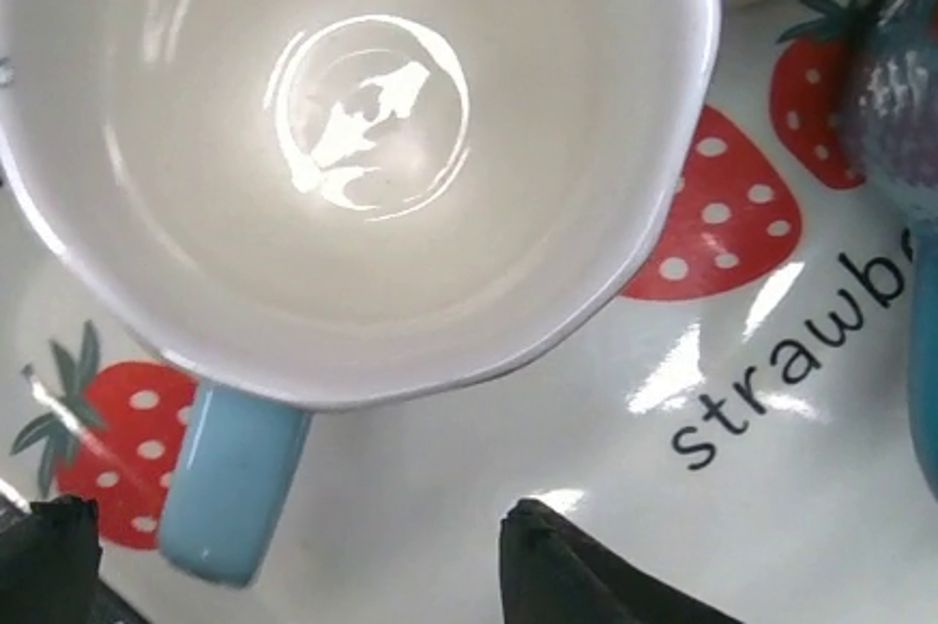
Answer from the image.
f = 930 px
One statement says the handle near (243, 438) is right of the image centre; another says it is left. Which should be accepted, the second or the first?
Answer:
the second
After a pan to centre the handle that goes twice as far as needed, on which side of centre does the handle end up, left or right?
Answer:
right
